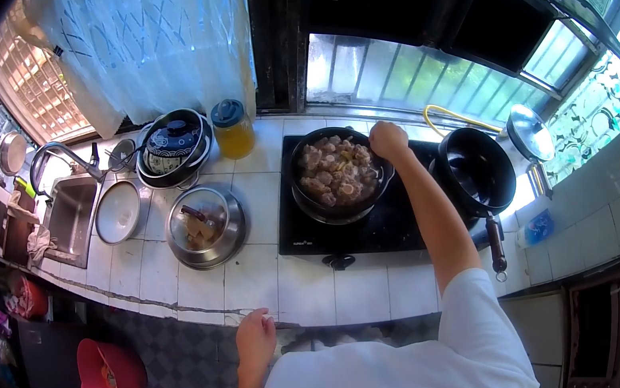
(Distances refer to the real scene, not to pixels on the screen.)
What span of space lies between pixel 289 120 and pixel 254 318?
66.1cm

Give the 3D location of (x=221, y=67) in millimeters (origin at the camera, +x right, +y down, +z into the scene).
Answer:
(-251, -353, 593)

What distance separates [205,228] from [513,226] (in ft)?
3.521

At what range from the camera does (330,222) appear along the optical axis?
2.025 feet

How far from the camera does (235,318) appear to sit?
0.579 metres

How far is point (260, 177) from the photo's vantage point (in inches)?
30.00

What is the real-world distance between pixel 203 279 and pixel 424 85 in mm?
1008

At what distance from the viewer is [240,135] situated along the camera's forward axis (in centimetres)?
70.8

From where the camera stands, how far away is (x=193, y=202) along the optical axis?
66.0cm

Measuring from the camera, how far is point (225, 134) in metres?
0.695

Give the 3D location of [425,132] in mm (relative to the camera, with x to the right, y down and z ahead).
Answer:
(448, -246, 871)

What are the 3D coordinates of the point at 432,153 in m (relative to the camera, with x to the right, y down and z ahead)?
(0.396, -0.137, 0.726)

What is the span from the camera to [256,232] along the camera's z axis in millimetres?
667

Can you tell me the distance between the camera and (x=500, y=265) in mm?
398

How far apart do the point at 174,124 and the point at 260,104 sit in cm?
31.6

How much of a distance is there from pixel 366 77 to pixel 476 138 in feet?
1.457

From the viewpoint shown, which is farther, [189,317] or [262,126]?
[262,126]

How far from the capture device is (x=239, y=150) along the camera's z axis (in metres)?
0.757

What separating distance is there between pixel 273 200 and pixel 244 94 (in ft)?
1.090
